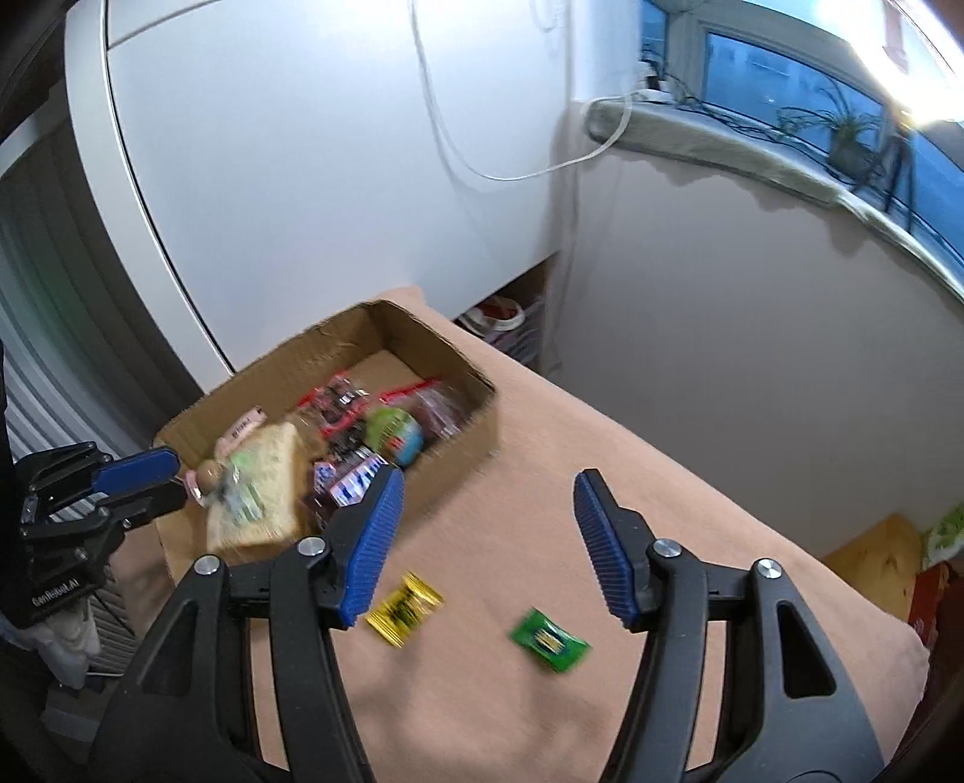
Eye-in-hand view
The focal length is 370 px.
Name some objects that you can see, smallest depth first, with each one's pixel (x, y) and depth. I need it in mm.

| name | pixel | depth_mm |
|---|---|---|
| green candy packet | [561, 650] | 178 |
| yellow candy packet | [406, 608] | 198 |
| green round package | [391, 432] | 262 |
| red snack bag | [332, 408] | 263 |
| cardboard box | [383, 347] | 353 |

